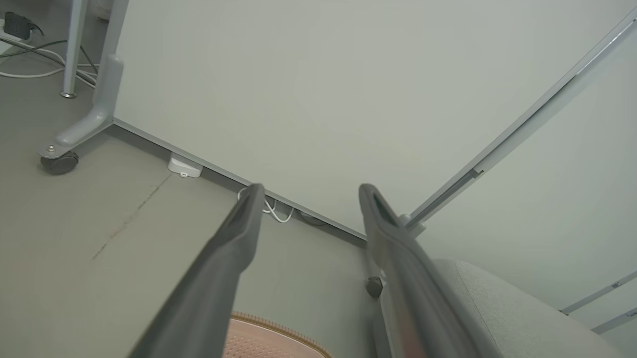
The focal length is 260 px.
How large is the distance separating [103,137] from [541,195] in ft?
4.518

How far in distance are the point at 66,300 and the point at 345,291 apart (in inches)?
26.22

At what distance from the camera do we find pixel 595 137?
0.712 m

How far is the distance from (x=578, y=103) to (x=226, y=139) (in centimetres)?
97.8

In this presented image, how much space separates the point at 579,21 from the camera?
553 mm

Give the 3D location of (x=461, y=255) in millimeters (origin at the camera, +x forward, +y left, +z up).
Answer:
(1018, -573, -307)

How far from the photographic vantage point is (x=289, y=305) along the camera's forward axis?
66.6 cm

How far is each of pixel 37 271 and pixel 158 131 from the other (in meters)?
0.404

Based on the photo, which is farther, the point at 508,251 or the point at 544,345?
the point at 508,251

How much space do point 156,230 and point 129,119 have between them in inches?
12.50

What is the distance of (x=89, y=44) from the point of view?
0.945m

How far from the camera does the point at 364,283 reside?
0.885 m

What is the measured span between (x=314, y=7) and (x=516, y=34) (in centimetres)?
47.8

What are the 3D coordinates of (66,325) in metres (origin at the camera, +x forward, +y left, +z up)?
(0.401, 0.414, -0.242)

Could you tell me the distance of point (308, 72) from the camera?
61.6 cm

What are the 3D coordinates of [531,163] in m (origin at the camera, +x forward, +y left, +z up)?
(0.770, -0.663, 0.049)

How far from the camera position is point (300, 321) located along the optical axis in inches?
25.61

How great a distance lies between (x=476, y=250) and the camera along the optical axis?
100.2 centimetres

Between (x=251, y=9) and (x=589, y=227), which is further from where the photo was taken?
(x=589, y=227)

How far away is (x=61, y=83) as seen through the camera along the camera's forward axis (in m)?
0.751

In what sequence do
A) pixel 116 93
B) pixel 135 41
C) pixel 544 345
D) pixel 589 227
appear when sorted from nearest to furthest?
pixel 544 345 < pixel 135 41 < pixel 116 93 < pixel 589 227

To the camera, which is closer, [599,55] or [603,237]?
[599,55]

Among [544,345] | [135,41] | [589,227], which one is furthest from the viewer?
[589,227]
